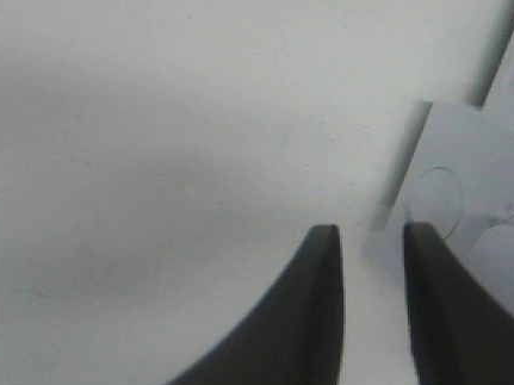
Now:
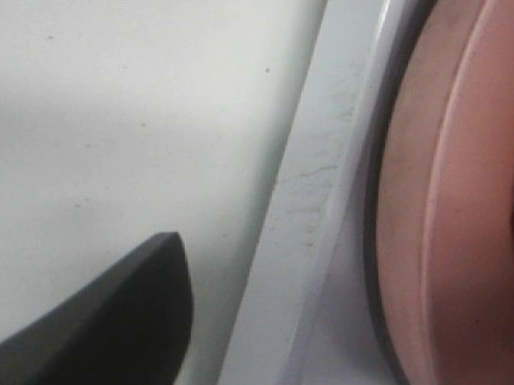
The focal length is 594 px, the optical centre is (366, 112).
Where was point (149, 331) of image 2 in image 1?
on the gripper
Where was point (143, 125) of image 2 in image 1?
out of view
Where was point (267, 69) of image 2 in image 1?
out of view
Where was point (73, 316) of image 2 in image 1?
on the gripper
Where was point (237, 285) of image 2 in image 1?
out of view
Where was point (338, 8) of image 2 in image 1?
out of view
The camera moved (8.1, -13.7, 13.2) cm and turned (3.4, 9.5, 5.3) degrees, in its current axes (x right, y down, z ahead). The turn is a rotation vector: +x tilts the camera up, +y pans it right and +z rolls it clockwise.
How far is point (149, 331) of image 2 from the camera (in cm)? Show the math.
Match in image 1: it moves with the camera, so can't triangulate
Depth by eye ~ 9.7 cm
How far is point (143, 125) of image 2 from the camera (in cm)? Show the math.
Match in image 1: out of view, so can't triangulate
Depth by eye ~ 18.2 cm
